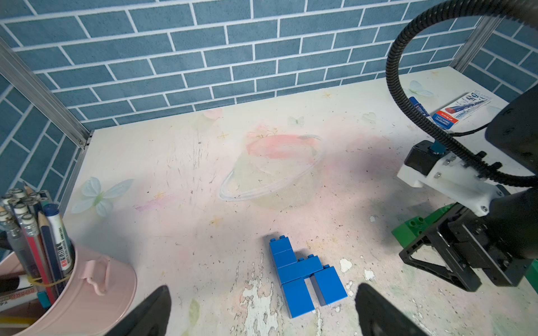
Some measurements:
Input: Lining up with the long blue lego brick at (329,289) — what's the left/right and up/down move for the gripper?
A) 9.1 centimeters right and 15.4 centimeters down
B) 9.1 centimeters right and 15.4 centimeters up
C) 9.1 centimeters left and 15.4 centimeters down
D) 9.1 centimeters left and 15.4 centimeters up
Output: A)
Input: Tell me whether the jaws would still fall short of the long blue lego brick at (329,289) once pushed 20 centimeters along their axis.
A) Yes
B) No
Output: B)
